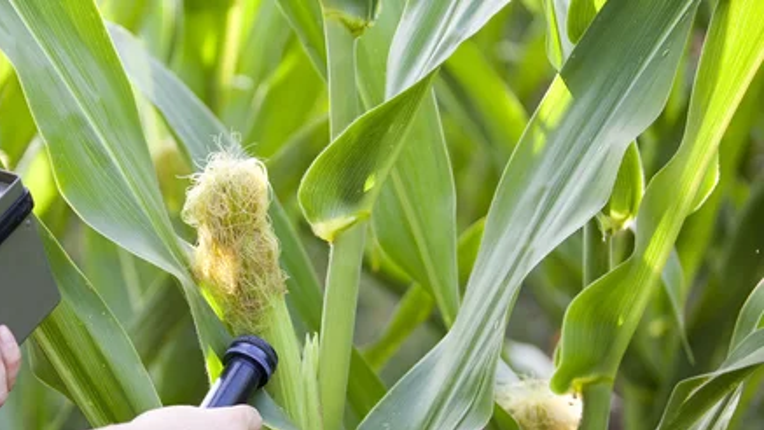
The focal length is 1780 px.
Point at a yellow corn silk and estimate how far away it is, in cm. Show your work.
Pixel: (235, 240)
Edge pixels: (221, 151), (250, 331)
Size in pixels = √((250 − 221)² + (331 − 151)²) = 182 px
Actual size ≈ 14.0 cm
Distance from the camera = focal length × actual size ÷ size in pixels = 1780 × 14.0 ÷ 182 = 136.9 cm
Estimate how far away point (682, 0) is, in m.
1.388
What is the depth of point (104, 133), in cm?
143.2
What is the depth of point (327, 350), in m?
1.449
